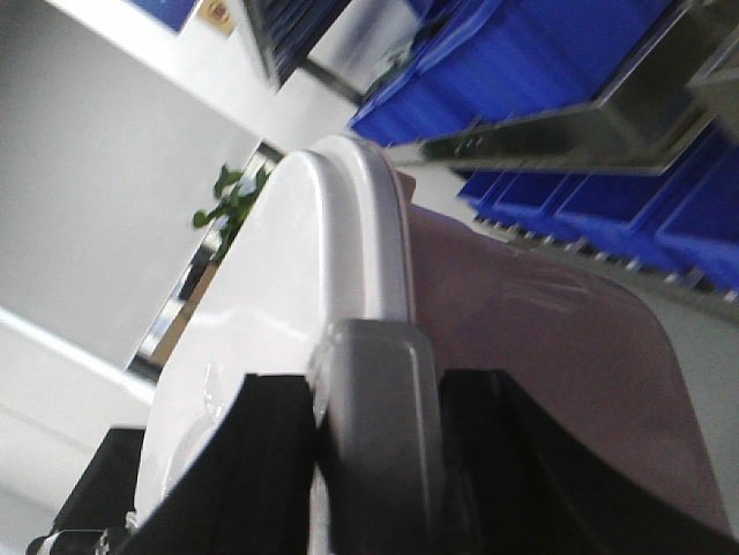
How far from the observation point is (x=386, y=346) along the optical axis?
0.109 metres

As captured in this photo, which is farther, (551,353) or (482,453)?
(551,353)

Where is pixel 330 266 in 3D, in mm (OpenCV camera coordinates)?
(-9, 2, 136)

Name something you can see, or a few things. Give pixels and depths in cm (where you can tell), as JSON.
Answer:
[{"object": "plant", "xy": [230, 197]}, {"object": "bin", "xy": [544, 335], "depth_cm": 21.4}, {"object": "matching grey clip", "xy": [382, 429], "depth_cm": 9.8}]

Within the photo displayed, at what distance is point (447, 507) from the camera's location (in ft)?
0.304

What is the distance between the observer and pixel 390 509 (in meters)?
0.092

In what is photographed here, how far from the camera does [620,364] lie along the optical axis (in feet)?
0.779

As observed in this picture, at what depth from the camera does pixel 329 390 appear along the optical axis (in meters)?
0.103

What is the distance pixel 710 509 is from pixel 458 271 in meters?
0.158

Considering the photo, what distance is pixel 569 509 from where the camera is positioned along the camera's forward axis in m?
0.072

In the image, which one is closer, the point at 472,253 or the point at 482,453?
the point at 482,453

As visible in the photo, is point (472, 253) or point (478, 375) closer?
point (478, 375)

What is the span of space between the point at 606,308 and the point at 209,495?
0.215 metres

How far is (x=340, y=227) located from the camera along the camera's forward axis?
0.140m

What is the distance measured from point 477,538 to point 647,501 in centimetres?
2.2

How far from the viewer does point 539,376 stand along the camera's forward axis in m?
0.209

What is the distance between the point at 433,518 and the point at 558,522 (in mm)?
26

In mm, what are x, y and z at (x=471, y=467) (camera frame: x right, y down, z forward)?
(15, 31, 86)
